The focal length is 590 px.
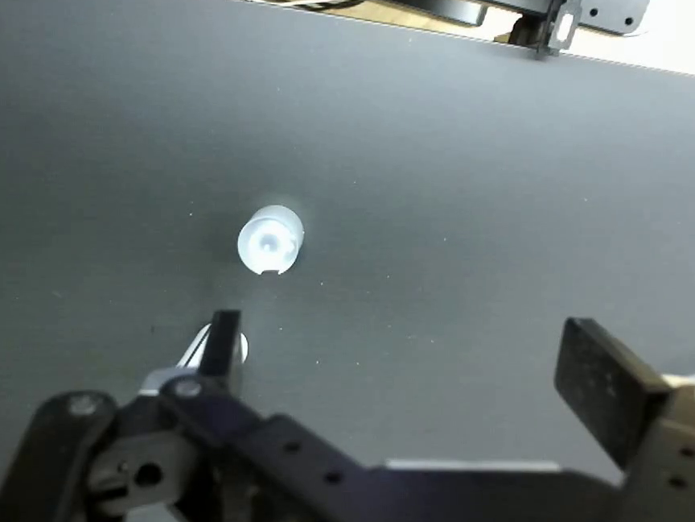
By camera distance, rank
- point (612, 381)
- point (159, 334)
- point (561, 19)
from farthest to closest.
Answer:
1. point (159, 334)
2. point (561, 19)
3. point (612, 381)

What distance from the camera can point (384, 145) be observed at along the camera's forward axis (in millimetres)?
586

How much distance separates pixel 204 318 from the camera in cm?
65.5

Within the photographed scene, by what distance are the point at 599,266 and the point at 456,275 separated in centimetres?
14.0

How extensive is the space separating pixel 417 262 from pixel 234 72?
0.264 meters

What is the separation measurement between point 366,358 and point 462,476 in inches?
22.50

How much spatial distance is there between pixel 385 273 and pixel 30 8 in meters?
0.440

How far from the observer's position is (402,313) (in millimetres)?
644

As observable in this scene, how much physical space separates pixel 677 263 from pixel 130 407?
0.622 m

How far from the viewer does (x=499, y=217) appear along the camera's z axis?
0.606 meters

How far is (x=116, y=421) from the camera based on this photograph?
10.4 cm

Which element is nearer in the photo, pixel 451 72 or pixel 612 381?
pixel 612 381

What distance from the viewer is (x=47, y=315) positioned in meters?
0.660

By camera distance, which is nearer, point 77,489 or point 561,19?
point 77,489

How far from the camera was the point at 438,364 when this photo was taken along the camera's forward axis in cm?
66.3

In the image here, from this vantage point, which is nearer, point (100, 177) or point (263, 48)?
point (263, 48)

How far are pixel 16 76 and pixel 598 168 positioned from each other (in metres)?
0.582

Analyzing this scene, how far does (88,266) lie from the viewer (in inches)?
25.16

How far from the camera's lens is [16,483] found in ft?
0.274

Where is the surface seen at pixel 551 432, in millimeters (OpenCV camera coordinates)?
(227, 192, 685)

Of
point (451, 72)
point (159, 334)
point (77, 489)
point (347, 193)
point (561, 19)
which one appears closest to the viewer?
point (77, 489)

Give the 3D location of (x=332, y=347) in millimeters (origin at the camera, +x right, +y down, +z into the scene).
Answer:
(-18, 97, 661)

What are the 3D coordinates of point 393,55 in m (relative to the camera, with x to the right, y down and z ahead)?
(0.042, -0.191, 0.559)
